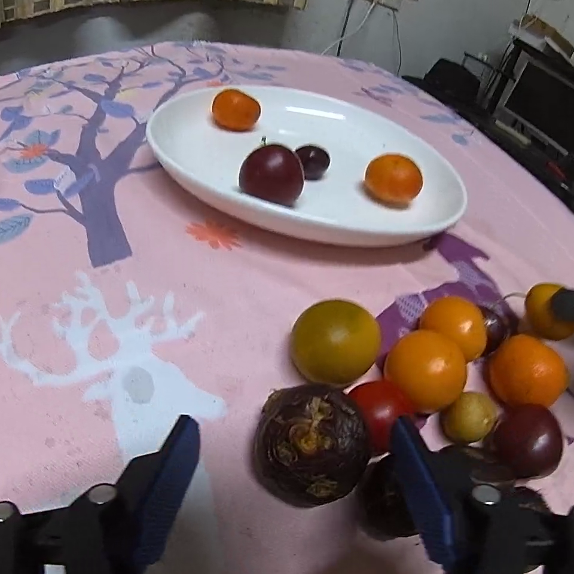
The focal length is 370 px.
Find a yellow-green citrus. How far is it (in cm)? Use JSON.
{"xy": [335, 341], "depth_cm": 14.5}
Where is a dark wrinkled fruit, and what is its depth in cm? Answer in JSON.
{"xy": [310, 446], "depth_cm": 12.0}
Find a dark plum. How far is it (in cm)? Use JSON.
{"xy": [270, 173], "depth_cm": 20.1}
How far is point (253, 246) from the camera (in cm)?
20.6
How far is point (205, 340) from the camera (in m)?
0.164
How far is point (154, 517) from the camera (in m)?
0.073
